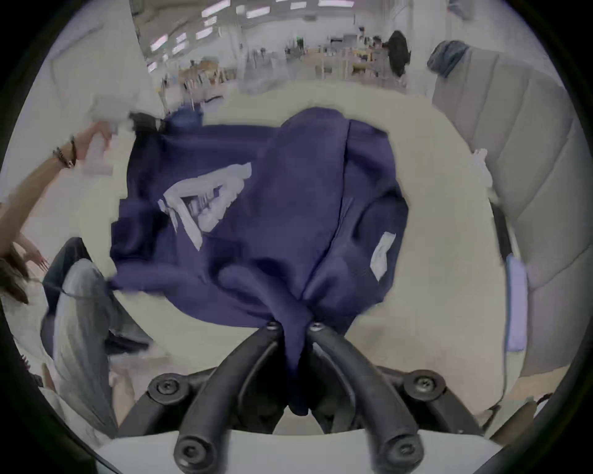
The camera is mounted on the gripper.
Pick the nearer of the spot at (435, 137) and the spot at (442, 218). spot at (442, 218)
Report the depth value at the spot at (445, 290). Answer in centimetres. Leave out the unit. 16.6
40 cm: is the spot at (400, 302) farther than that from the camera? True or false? false
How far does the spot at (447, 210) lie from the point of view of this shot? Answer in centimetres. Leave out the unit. 22.4
